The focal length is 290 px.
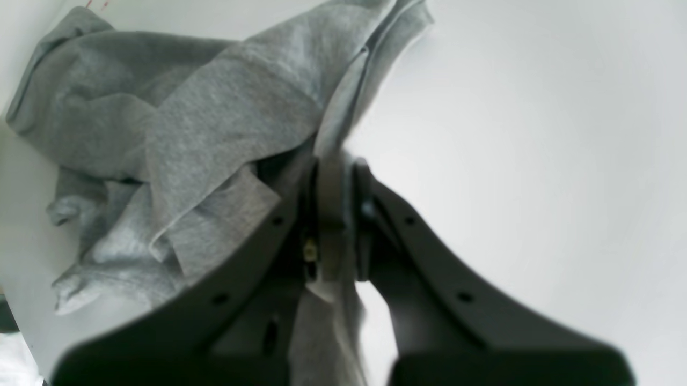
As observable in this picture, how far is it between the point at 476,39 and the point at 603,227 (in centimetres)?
14.6

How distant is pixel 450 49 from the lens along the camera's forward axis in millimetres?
214

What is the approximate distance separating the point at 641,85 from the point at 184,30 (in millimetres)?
428

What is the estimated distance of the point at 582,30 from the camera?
185 millimetres

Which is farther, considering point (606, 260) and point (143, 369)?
point (606, 260)

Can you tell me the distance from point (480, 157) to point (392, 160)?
5.6 centimetres

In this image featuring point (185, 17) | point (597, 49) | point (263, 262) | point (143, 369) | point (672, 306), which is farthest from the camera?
point (185, 17)

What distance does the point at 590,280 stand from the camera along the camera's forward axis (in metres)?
0.143

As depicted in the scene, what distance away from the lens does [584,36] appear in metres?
0.183

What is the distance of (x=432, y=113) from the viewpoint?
205 mm

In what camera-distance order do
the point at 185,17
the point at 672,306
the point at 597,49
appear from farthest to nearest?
1. the point at 185,17
2. the point at 597,49
3. the point at 672,306

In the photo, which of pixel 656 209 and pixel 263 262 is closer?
pixel 263 262

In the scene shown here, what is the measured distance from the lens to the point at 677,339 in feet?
0.412

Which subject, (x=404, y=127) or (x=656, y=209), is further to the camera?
(x=404, y=127)

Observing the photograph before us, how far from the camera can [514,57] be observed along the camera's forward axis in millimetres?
196

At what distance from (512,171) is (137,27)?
48.9 centimetres

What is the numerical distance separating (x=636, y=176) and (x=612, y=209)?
0.022 metres

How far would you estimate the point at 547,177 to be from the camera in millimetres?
165

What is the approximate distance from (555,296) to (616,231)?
44 mm

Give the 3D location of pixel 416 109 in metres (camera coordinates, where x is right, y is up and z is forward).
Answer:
(0.051, 0.060, 0.210)

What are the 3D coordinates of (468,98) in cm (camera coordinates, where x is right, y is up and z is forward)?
(8.4, 6.4, 19.9)

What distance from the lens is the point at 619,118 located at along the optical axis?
0.163m

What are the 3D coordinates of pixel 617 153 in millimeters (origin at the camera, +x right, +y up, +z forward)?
(147, 22, 157)
